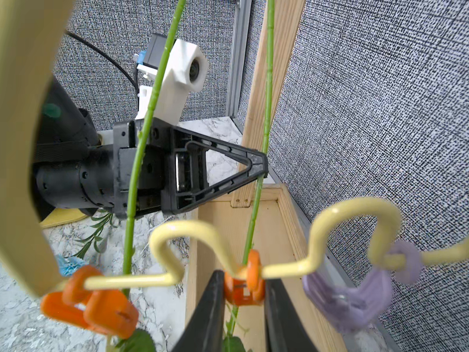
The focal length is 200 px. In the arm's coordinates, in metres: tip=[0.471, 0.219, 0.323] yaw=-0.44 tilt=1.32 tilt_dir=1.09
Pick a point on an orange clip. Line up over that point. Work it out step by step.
Orange clip: at (233, 286)
Going straight down, the gripper lands at: (245, 284)
Offset right in the image ≈ -0.007 m
Offset up in the image ≈ -0.004 m
Image right, in the arm's axes = (cos(yaw), sin(yaw)) = (cos(-0.44), sin(-0.44)) = (0.905, -0.426)
Image up, in the arm's axes = (-sin(yaw), cos(yaw)) = (0.426, 0.905)
Move = offset right × image right + offset up × image up = -0.007 × (0.905, -0.426) + (-0.004) × (0.426, 0.905) = (-0.008, -0.001) m
Target = tip + move = (0.471, 0.219) + (-0.008, -0.001) = (0.463, 0.218) m
Length of the move = √((-0.008)² + (-0.001)²) = 0.008 m
Already lined up (within 0.02 m)? 0.008 < 0.02, so yes
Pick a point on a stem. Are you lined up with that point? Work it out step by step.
Stem: at (143, 133)
Going straight down, the gripper lands at: (245, 284)
Offset right in the image ≈ -0.071 m
Offset up in the image ≈ 0.071 m
Image right, in the arm's axes = (cos(yaw), sin(yaw)) = (cos(-0.44), sin(-0.44)) = (0.905, -0.426)
Image up, in the arm's axes = (-sin(yaw), cos(yaw)) = (0.426, 0.905)
Move = offset right × image right + offset up × image up = -0.071 × (0.905, -0.426) + 0.071 × (0.426, 0.905) = (-0.034, 0.095) m
Target = tip + move = (0.471, 0.219) + (-0.034, 0.095) = (0.437, 0.314) m
Length of the move = √((-0.034)² + 0.095²) = 0.101 m
Lined up (within 0.02 m)? 0.101 ≥ 0.02, so no
